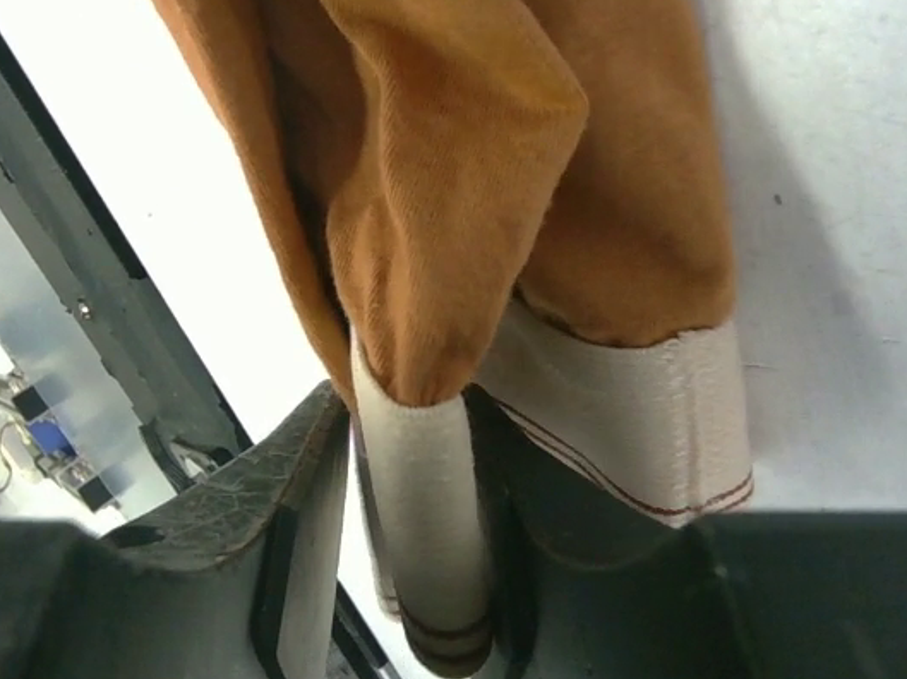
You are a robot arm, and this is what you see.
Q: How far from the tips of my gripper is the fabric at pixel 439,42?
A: 3.2 inches.
